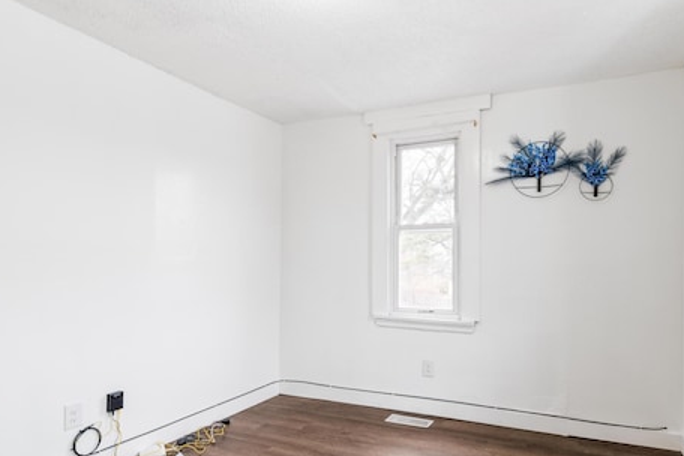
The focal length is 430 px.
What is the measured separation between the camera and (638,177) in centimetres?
271

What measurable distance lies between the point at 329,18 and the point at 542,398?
280 cm

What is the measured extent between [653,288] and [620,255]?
294 mm

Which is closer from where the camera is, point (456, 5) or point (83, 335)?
point (456, 5)

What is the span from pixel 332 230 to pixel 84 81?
6.52ft

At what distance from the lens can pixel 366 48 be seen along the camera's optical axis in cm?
265

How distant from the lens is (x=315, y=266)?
12.8 ft

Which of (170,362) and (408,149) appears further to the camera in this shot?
(408,149)

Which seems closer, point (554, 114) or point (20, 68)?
point (20, 68)

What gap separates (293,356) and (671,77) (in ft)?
11.9

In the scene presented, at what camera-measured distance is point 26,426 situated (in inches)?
90.3

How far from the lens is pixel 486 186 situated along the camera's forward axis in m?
3.22

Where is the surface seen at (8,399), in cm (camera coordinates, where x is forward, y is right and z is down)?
(225, -161, 85)

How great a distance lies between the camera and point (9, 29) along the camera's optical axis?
239 centimetres

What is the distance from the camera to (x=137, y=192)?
2.91 m

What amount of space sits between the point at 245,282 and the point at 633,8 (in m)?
3.19

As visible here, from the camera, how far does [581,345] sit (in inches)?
110

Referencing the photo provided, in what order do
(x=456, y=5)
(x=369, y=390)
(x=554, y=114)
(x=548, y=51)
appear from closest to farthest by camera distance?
(x=456, y=5), (x=548, y=51), (x=554, y=114), (x=369, y=390)

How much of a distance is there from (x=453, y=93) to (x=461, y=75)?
32cm

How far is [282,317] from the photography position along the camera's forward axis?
159 inches

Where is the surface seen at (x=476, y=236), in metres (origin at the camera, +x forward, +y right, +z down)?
(3.21, 1.04, 0.07)

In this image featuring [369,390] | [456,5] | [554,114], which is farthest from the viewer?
[369,390]

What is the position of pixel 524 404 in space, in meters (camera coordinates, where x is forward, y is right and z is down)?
(2.94, 1.34, 1.29)
